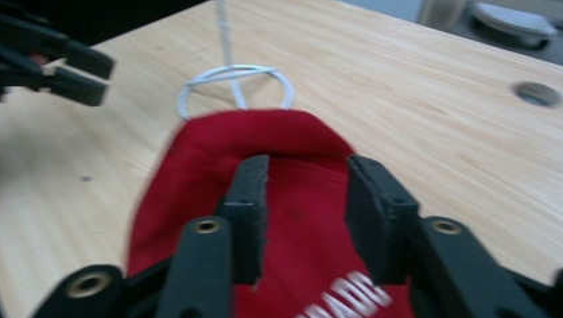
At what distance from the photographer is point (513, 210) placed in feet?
0.798

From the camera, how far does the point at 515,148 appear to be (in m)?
0.289

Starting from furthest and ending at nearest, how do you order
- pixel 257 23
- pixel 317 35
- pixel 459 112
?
1. pixel 257 23
2. pixel 317 35
3. pixel 459 112

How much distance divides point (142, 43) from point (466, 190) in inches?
19.40

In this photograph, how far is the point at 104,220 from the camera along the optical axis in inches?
9.97

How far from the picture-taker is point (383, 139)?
1.002 ft

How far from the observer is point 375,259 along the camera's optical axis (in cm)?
7.8

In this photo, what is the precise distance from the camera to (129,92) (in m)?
0.382

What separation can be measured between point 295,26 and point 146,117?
0.945 ft

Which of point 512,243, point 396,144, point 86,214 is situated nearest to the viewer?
point 512,243

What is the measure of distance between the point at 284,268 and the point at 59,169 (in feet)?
0.829

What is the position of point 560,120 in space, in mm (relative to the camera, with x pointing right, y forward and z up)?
(301, 313, 41)

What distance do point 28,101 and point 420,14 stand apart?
1.419 metres

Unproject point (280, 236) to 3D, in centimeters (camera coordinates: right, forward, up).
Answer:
(0.0, 22.7, -6.0)

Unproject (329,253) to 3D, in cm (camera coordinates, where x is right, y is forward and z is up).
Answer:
(3.5, 21.6, -7.0)

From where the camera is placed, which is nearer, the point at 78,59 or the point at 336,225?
the point at 336,225

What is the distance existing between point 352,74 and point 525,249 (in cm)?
26.2

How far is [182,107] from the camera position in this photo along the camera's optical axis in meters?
0.350

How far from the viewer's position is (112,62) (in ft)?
0.955

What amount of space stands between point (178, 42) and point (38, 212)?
0.317 m

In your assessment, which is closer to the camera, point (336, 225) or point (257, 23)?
point (336, 225)

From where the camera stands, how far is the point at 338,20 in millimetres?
494
